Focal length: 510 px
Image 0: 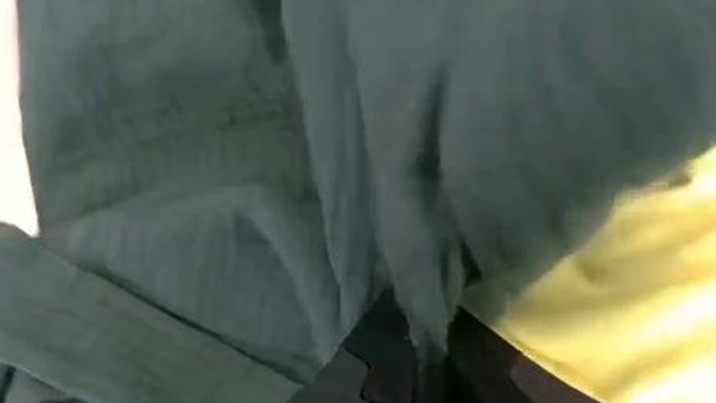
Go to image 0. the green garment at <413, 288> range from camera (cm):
10.0
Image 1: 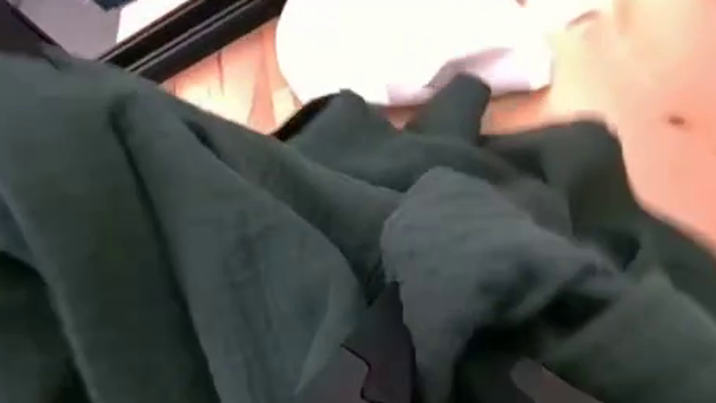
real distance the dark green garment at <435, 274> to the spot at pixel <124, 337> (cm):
8.6
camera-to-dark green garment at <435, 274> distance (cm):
9.0
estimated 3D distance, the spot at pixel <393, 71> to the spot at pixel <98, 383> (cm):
24.9
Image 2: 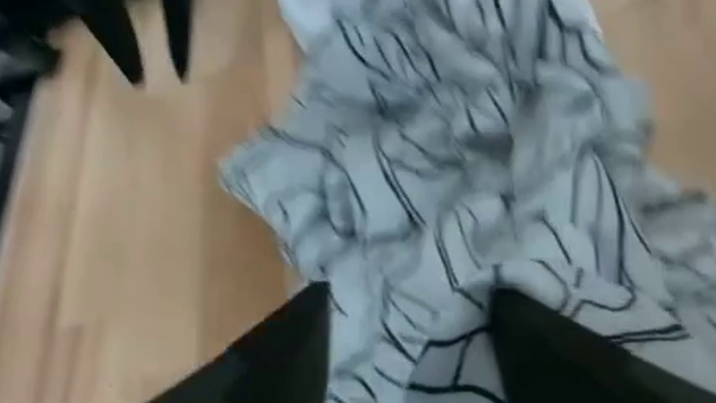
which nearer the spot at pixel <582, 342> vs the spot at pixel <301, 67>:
spot at pixel <582, 342>
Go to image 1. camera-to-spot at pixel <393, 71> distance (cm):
32.3
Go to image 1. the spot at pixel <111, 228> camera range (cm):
13.4
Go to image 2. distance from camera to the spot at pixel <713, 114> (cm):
22.6
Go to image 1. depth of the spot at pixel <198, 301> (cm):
12.8
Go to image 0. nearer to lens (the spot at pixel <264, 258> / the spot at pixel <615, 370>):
spot at pixel <615, 370>
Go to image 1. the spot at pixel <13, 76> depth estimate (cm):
14.5
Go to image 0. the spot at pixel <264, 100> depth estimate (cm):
17.2
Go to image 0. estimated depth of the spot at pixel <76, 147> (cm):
18.2
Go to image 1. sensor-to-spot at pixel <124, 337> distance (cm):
12.9
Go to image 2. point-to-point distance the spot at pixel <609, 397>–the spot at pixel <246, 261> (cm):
21.2
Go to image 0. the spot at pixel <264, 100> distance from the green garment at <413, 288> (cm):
9.7
